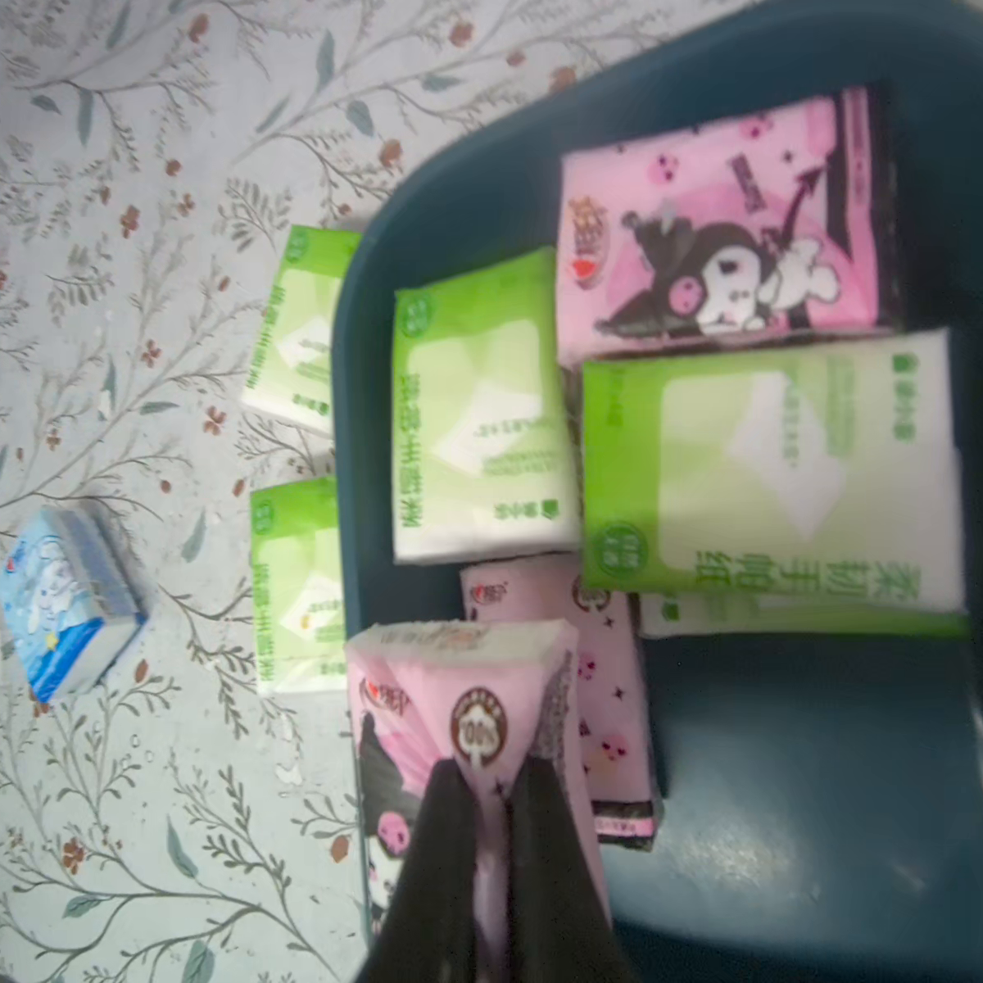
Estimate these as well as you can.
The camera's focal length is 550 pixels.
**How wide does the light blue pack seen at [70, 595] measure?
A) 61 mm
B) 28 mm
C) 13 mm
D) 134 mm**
A

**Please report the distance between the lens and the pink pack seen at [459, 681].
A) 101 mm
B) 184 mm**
A

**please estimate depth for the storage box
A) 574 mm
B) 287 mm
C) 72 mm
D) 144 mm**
D

